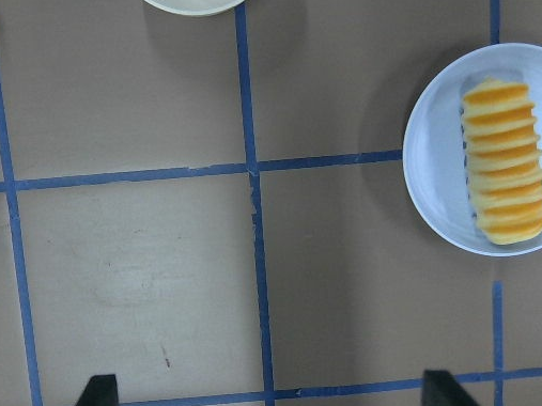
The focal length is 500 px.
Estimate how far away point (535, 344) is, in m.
0.52
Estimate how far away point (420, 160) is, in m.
0.48
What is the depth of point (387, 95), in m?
0.48
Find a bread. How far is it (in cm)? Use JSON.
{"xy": [507, 189], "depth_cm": 45.1}
